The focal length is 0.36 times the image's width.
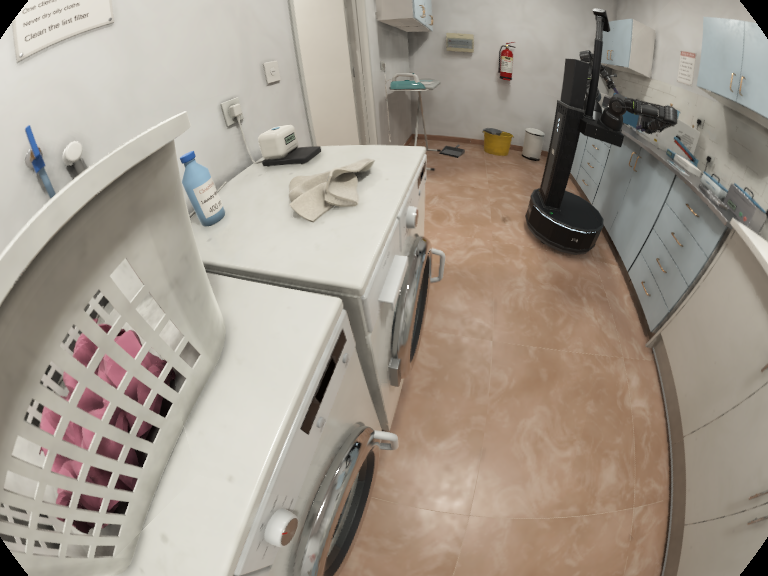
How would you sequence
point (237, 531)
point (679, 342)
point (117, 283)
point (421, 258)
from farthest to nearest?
1. point (679, 342)
2. point (421, 258)
3. point (117, 283)
4. point (237, 531)

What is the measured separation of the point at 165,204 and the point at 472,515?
3.863 ft

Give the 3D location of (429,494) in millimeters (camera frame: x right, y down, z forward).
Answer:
(168, 762, 810)

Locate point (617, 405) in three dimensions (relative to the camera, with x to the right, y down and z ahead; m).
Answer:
(1.124, 0.566, 0.904)

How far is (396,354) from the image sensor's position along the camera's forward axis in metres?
0.67

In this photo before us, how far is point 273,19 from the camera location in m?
0.64

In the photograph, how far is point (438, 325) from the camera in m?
1.34

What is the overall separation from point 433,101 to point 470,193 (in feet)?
5.60

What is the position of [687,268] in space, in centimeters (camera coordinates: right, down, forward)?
(152.4, -9.8, 77.2)

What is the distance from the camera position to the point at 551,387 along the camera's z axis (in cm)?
104.1

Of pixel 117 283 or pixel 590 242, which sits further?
pixel 590 242

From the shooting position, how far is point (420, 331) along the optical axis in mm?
1001

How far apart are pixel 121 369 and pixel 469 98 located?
380.1 centimetres

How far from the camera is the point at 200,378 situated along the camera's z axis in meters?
0.27

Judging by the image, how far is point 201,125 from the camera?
58.2cm

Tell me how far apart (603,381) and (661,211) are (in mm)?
1062

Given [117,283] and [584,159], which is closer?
[117,283]

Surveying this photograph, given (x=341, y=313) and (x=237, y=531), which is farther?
(x=341, y=313)

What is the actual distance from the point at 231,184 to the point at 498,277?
142.3cm

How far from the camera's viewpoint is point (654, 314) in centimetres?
103.0

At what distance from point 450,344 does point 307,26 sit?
2.40 metres

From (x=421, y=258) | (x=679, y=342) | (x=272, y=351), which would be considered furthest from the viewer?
(x=679, y=342)

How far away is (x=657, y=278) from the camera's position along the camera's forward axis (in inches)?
40.62
